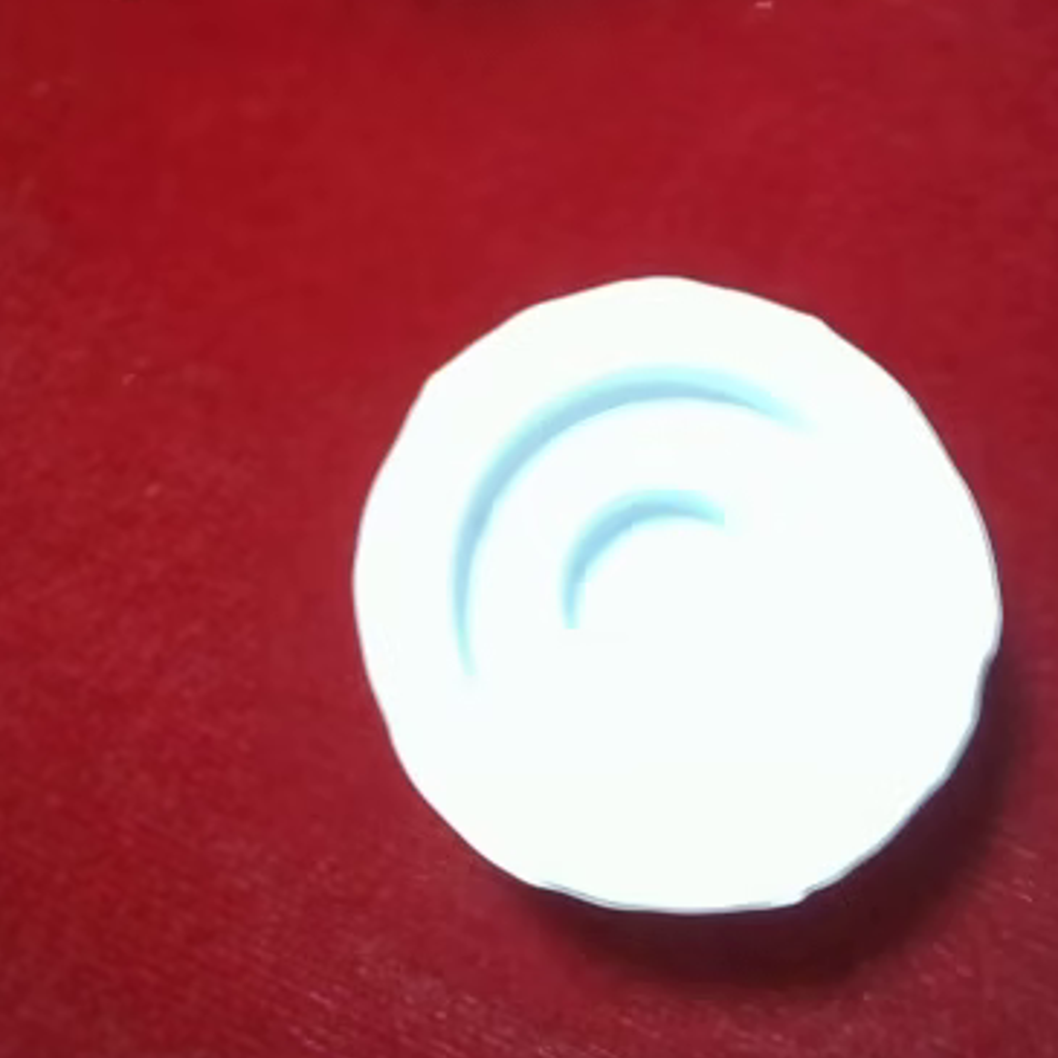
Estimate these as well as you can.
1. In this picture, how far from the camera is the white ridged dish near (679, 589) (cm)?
Its depth is about 30.3 centimeters.
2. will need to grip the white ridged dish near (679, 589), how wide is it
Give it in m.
I'd put it at 0.102 meters.
